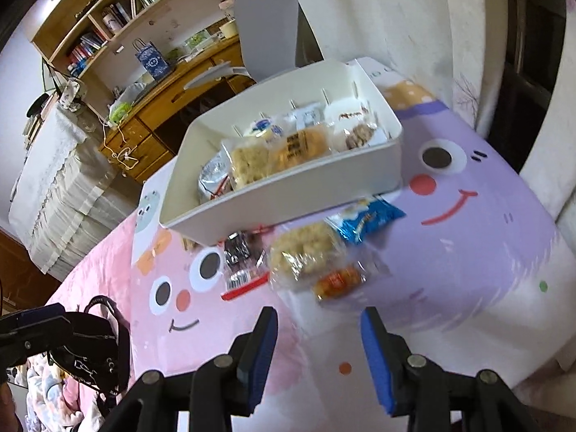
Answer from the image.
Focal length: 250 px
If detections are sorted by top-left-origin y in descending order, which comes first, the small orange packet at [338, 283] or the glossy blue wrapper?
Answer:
The small orange packet.
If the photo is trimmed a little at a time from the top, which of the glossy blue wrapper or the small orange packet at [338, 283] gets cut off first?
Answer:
The glossy blue wrapper.
